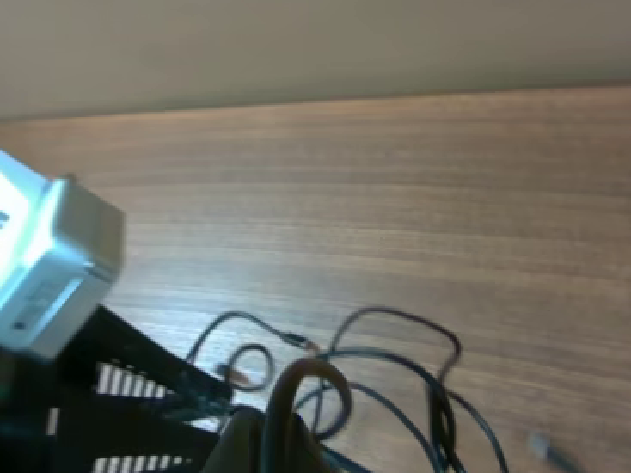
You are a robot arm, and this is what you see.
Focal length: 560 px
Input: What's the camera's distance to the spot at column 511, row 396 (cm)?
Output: 37.8 cm
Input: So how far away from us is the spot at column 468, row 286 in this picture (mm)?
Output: 423 mm
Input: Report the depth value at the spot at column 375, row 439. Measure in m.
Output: 0.394 m
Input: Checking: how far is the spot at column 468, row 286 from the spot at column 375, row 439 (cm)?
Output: 13.0 cm
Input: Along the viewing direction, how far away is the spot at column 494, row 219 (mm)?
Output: 440 mm
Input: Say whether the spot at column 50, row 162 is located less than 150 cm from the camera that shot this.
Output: yes
